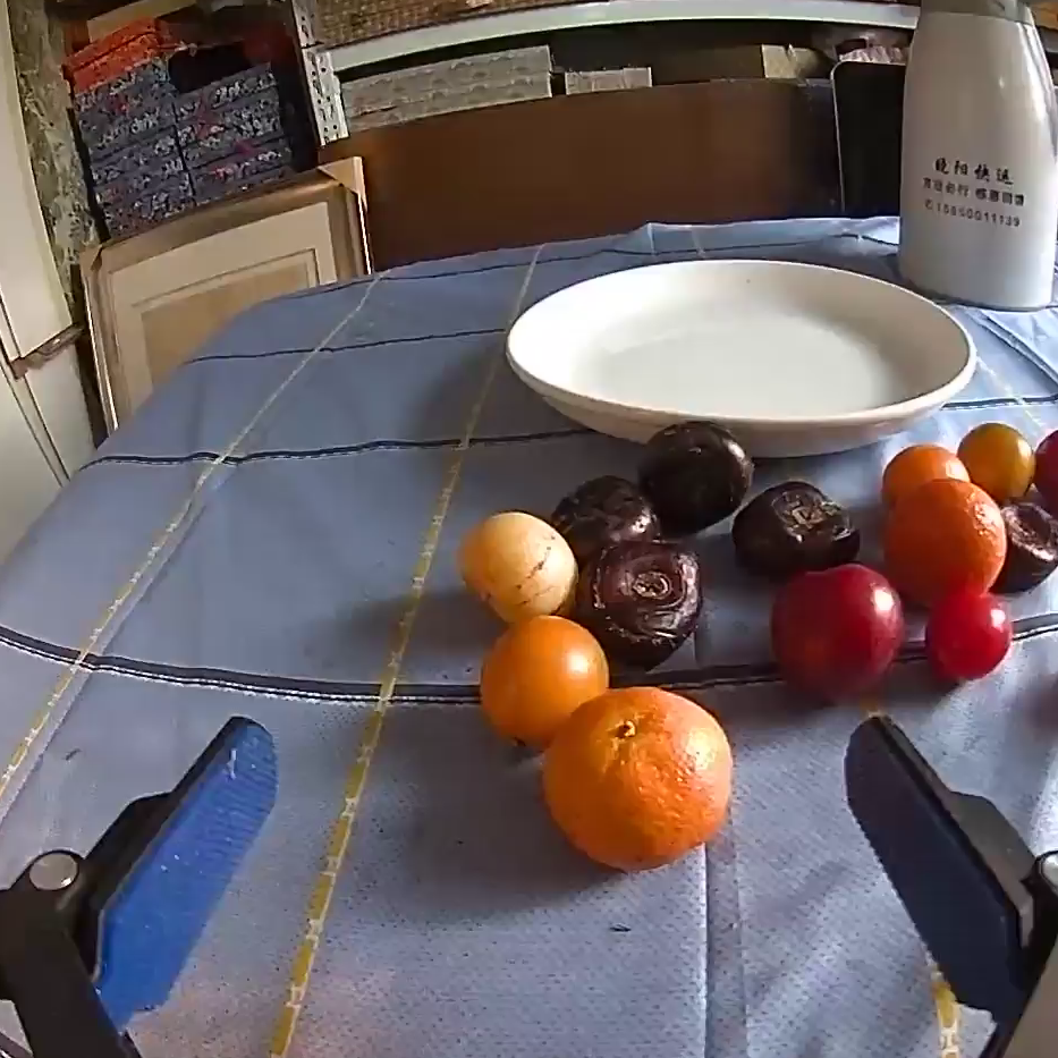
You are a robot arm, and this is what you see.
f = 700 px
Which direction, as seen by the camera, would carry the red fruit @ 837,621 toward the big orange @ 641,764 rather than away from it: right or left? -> Left.
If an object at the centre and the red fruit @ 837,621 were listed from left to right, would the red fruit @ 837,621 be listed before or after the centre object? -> After.
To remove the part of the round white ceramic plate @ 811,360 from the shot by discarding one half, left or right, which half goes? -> Right.
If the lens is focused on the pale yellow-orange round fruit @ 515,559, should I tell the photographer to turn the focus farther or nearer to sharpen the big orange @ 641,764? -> Nearer.
